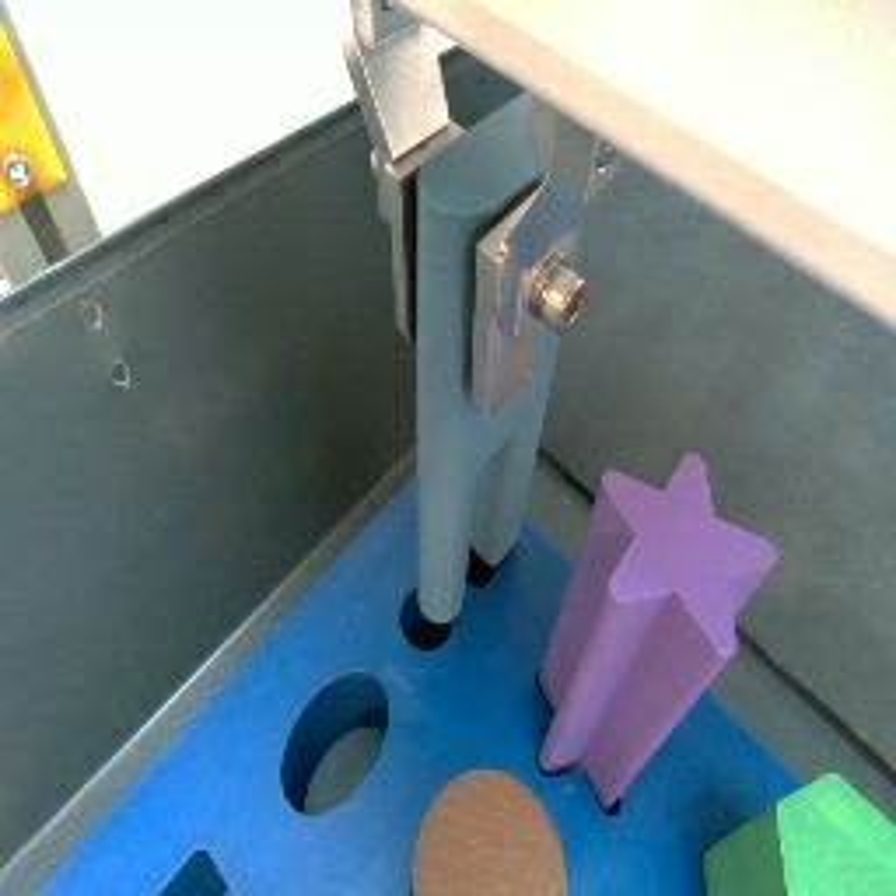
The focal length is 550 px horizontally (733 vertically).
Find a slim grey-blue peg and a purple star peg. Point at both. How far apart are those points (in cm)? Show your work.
Slim grey-blue peg: at (460, 386), depth: about 15.6 cm
Purple star peg: at (645, 624), depth: about 13.7 cm
Gap in the image plane: about 6.5 cm
Depth gap = 15.6 - 13.7 = 1.9 cm
Total distance = sqrt(gap in the image plane^2 + depth gap^2) = sqrt(6.5^2 + 1.9^2) = 6.8 cm
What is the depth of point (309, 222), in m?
0.246
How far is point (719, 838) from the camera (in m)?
0.193
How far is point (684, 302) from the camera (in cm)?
29.1
